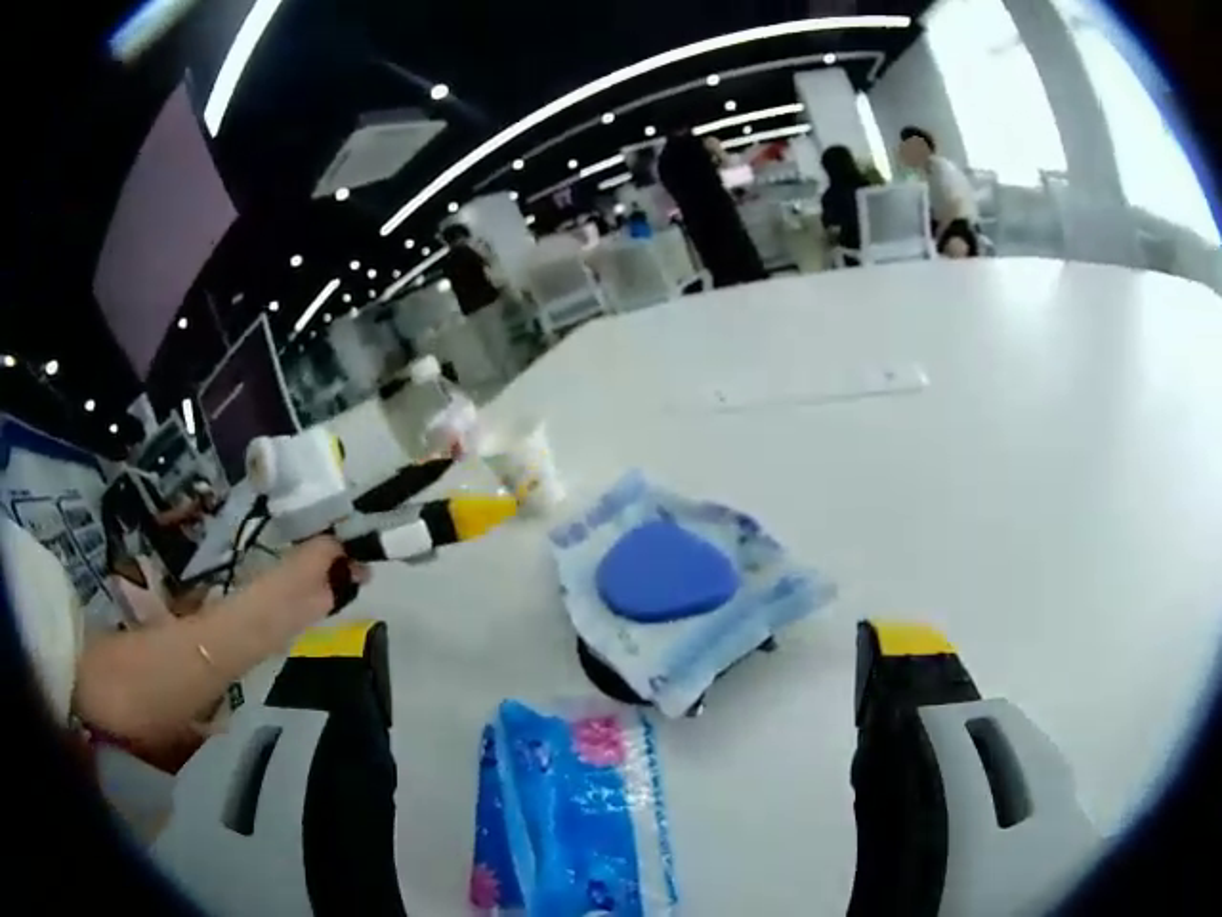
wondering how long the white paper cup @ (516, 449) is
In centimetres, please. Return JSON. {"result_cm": 9.1}
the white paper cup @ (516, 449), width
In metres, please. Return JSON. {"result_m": 0.056}
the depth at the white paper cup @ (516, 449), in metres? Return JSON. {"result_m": 0.356}
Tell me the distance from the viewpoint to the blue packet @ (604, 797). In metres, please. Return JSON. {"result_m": 0.145}
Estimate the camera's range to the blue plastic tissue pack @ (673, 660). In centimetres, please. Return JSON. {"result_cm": 17.1}
